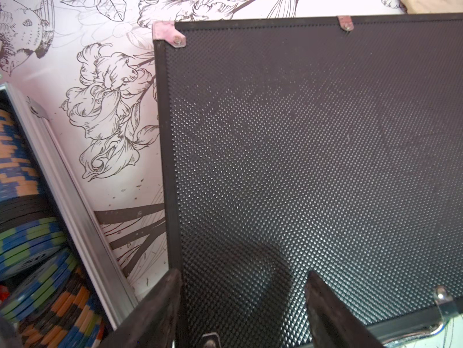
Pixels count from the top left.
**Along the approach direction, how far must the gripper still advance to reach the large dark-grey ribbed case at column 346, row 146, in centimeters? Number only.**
5.6

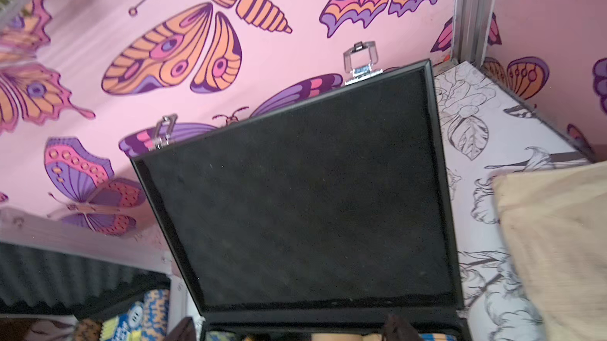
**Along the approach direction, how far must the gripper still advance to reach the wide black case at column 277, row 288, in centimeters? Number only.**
15.7

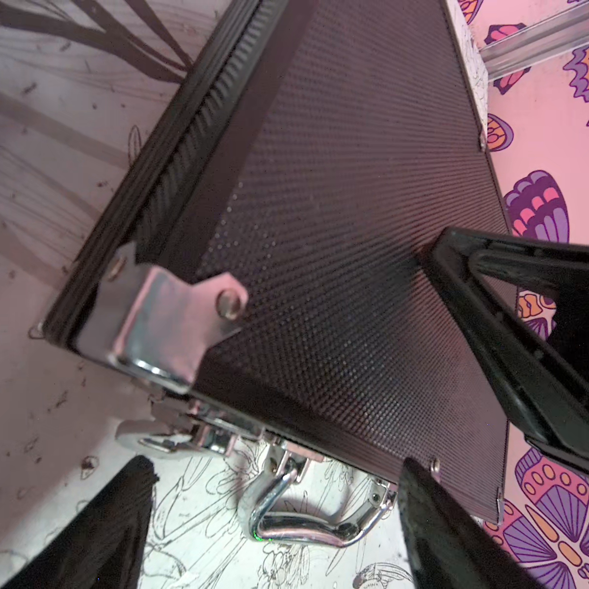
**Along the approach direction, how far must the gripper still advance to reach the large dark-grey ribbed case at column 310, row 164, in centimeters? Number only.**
2.9

